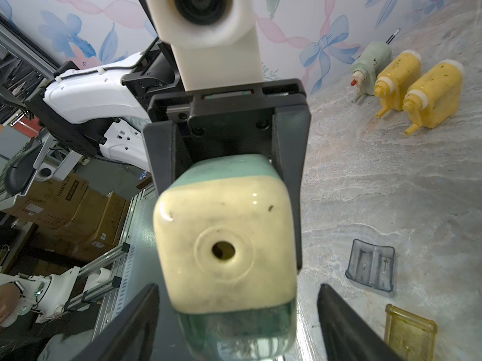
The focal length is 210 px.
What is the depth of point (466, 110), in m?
0.358
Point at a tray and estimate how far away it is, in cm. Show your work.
Position in the image: (371, 266)
Edges: (368, 286), (378, 246)
Size in pixels = sqrt((378 - 368)**2 + (286 - 246)**2) = 41 px
Actual size ~ 6.0 cm
Depth = focal length * actual size / size in pixels = 210 * 6.0 / 41 = 30.7 cm
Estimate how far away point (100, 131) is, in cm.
35.1
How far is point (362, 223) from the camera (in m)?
0.358
